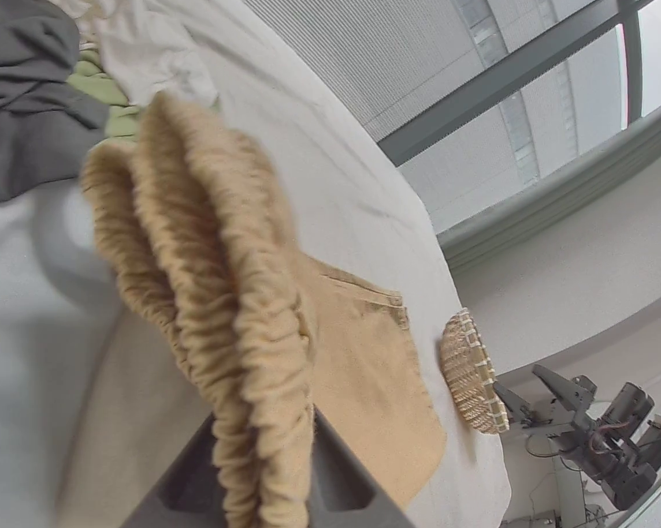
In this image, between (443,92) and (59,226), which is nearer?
(59,226)

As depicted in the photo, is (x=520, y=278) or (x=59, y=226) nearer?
(x=59, y=226)

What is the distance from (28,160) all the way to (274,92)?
17.92 inches

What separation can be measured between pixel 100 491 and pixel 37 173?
0.466 ft

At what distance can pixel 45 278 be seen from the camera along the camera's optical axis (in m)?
0.09

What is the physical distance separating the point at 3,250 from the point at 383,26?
4.473 ft

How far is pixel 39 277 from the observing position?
0.09 metres

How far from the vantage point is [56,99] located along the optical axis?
9.8 centimetres

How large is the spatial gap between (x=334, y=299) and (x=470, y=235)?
69.57 inches

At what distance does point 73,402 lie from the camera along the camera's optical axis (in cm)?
9.0

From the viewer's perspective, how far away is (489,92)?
3.927 ft

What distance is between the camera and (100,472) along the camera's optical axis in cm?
8.5

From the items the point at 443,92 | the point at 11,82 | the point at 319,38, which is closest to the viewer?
the point at 11,82

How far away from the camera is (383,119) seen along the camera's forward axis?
1361 mm

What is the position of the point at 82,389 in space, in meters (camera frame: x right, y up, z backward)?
(-0.104, -0.058, -0.096)

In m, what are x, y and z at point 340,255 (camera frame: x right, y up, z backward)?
(0.014, 0.011, -0.397)

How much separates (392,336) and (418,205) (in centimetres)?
115.3

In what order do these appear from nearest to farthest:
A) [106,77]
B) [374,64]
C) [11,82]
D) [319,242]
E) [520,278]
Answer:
[11,82]
[106,77]
[319,242]
[374,64]
[520,278]

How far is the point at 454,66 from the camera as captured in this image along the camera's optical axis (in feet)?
3.88

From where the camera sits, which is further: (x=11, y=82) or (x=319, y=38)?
(x=319, y=38)

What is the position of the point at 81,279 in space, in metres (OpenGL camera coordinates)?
(-0.112, -0.009, -0.107)

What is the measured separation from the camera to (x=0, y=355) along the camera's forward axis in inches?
2.53

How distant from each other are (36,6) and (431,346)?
0.69 metres
